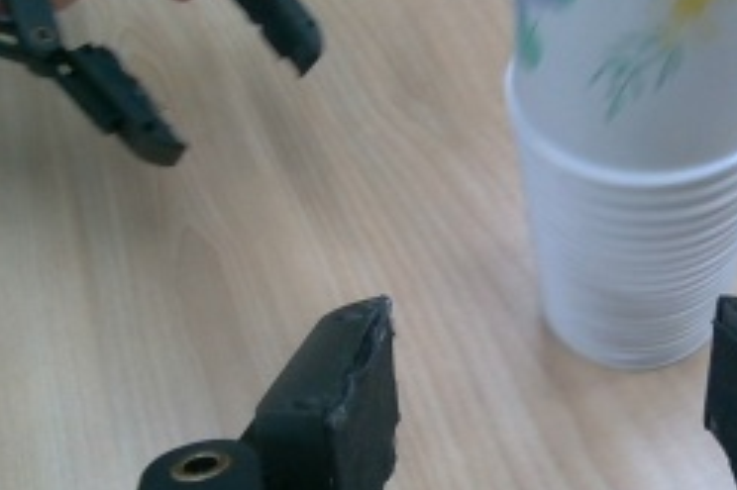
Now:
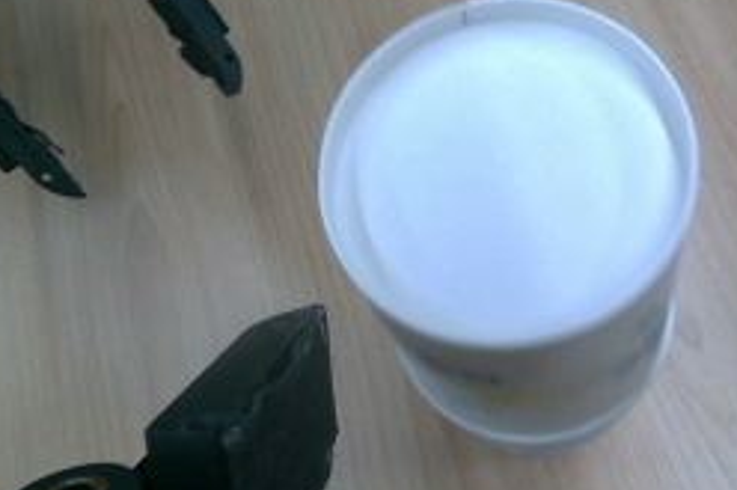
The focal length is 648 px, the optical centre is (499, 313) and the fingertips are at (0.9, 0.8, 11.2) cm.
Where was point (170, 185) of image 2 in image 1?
[219, 205]
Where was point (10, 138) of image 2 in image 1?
[115, 85]
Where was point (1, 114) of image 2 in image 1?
[107, 64]
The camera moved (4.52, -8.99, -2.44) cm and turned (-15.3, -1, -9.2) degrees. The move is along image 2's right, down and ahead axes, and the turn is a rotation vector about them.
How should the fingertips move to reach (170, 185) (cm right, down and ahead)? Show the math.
In image 1: (219, 205)
Lens distortion: small
With the camera's turn undone = (219, 205) rotated by (15.3, 1, 9.2) degrees = (244, -32)
Shift in y = -32 - 185 = -217 px
Pixels from centre = -32 - 313 = -345 px
Depth = (focal length · move down - pixels from centre · move ahead) / shift = (648 · (-8.99) - (-345) · (-2.44)) / (-217) = (-5825.52 - 841.8) / (-217) = -6667.32 / (-217) = 30.7 cm
Right of the camera = (x - centre x) · depth / focal length = (170 - 499) · 30.7 / 648 = -15.6 cm
Down from the camera = (y - centre y) · depth / focal length = (185 - 313) · 30.7 / 648 = -6.1 cm
Offset = (right, down, depth) - fingertips = (-15.6, -6.1, 30.7) - (0.9, 0.8, 11.2) = (-16.5, -6.9, 19.5) cm
Between the fingers? no
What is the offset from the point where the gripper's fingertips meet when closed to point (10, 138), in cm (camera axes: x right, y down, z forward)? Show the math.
In image 1: (115, 85)
Lens distortion: small
With the camera's turn undone = (115, 85) rotated by (15.3, 1, 9.2) degrees = (132, -202)
Shift in y = -202 - 138 = -340 px
Pixels from centre = -202 - 313 = -515 px
Depth = (focal length · move down - pixels from centre · move ahead) / shift = (648 · (-8.99) - (-515) · (-2.44)) / (-340) = (-5825.52 - 1256.6) / (-340) = -7082.12 / (-340) = 20.8 cm
Right of the camera ≈ -15.9 cm
Down from the camera ≈ -5.7 cm
Offset = (right, down, depth) - fingertips = (-15.9, -5.7, 20.8) - (0.9, 0.8, 11.2) = (-16.8, -6.5, 9.6) cm
Between the fingers? no
